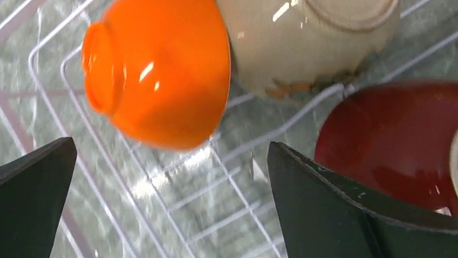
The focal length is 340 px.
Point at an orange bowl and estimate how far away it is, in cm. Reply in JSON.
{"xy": [157, 61], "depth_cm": 18.3}
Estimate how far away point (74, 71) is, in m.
0.330
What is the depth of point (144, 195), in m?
0.309
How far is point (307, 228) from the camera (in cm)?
10.2
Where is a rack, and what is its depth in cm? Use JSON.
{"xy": [169, 231], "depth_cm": 30.3}
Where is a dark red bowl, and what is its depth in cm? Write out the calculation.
Position in the image: (386, 138)
Opposite edges: (315, 148), (450, 148)
Span in pixels = 450 - 315 = 135 px
True span ~ 6.5 cm
Depth = focal length * true span / span in pixels = 340 * 6.5 / 135 = 16.4 cm
